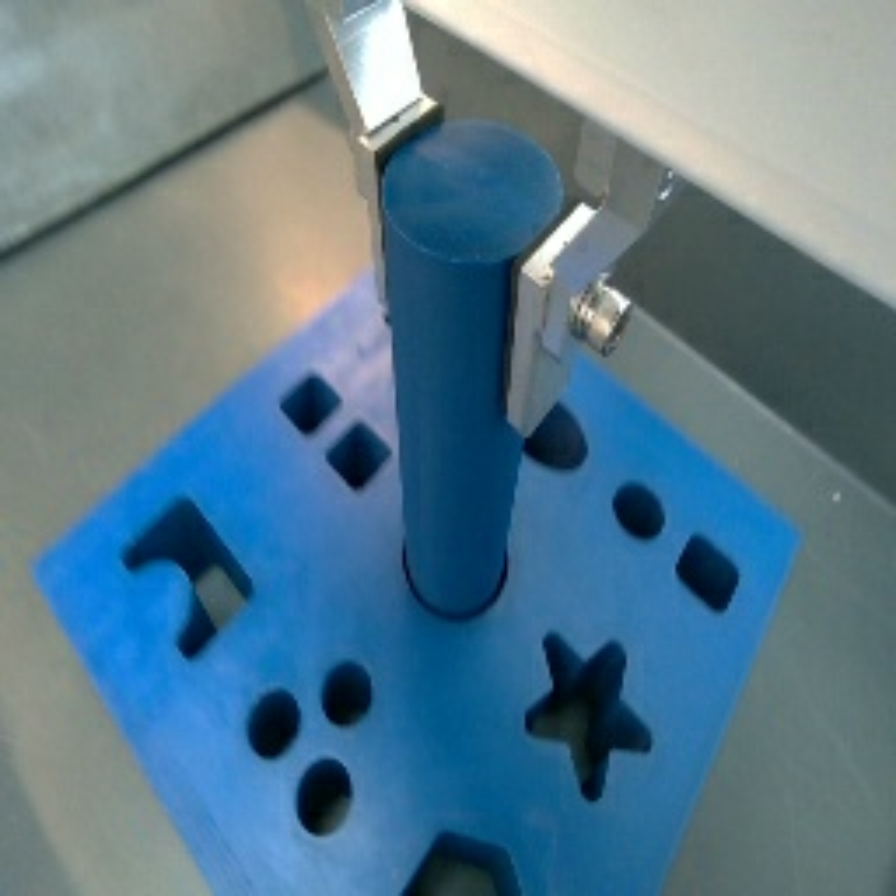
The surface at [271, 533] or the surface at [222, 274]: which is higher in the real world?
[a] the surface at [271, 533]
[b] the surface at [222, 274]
a
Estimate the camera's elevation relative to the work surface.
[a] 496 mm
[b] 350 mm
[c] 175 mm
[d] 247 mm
d
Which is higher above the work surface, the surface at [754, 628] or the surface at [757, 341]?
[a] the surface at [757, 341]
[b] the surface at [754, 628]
b
